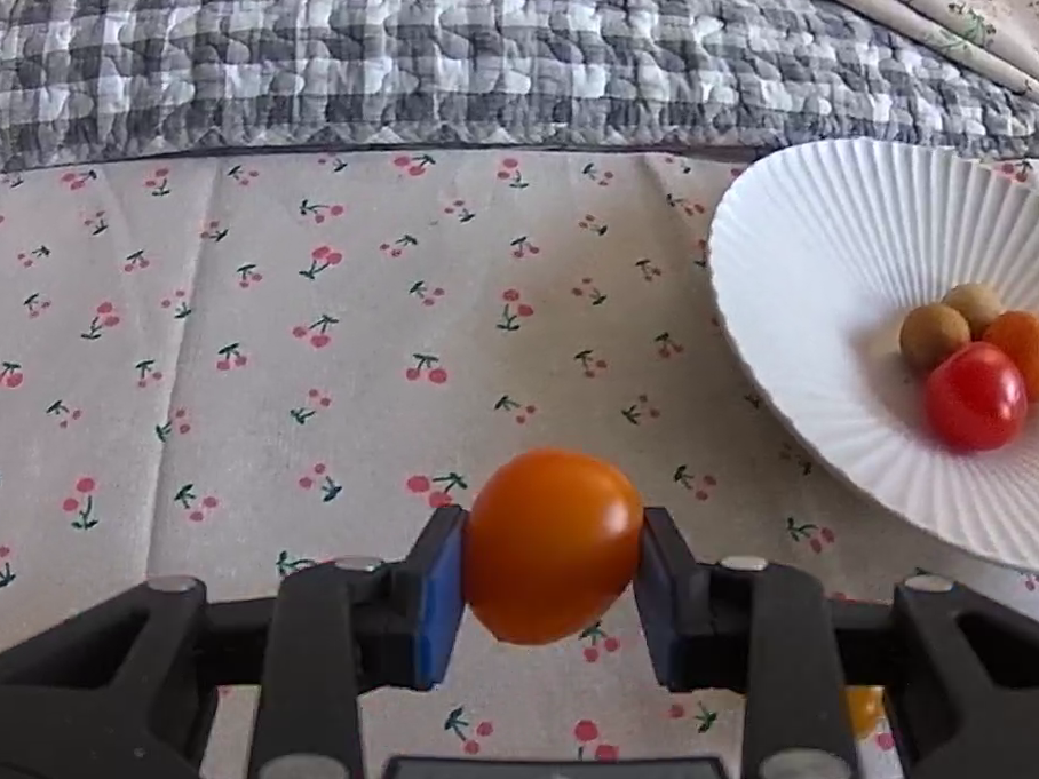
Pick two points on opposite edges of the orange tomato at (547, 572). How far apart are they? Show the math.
Physical size ≈ 3.5 cm
Opposite edges: (537, 645), (565, 449)
Size in pixels = √((565 − 537)² + (645 − 449)²) = 198 px
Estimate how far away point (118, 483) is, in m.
0.240
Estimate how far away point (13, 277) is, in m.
0.293
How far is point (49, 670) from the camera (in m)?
0.074
